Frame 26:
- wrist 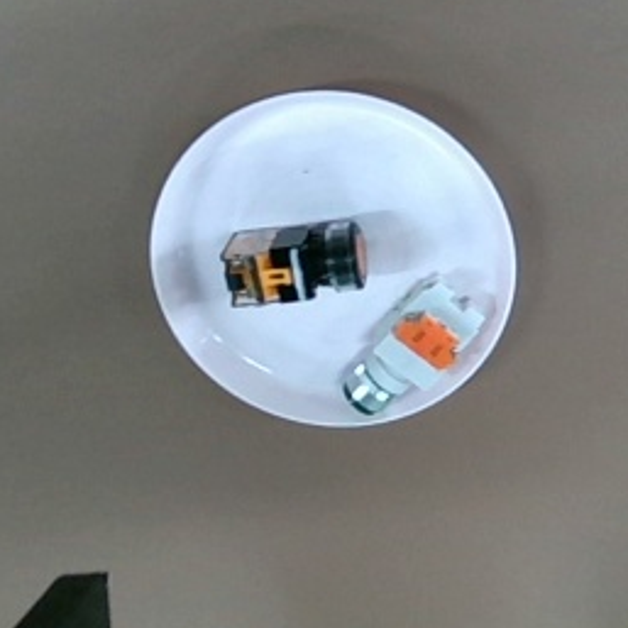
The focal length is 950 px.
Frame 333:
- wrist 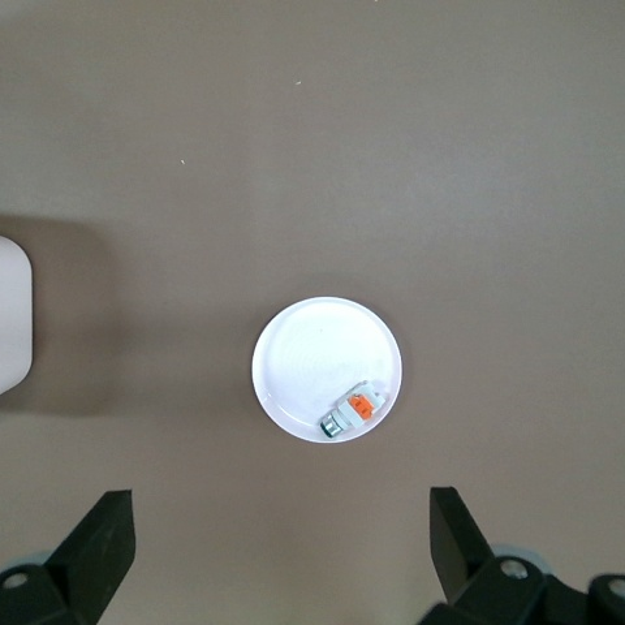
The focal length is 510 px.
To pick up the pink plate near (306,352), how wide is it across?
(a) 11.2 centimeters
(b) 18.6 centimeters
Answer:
b
